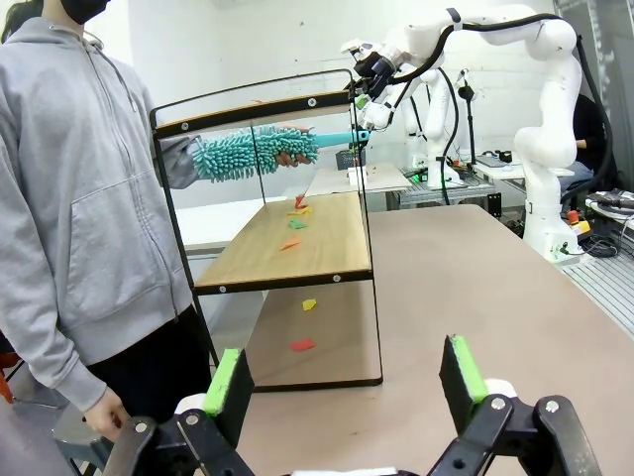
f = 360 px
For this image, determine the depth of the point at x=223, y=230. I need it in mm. It's 1206 mm away.
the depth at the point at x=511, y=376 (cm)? About 38.5 cm from the camera.
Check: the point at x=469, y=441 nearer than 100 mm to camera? Yes.
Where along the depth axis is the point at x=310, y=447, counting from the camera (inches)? I'd estimate 13.4 in.
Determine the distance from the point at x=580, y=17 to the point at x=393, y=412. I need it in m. It's about 4.391 m.
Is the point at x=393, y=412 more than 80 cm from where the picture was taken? No.
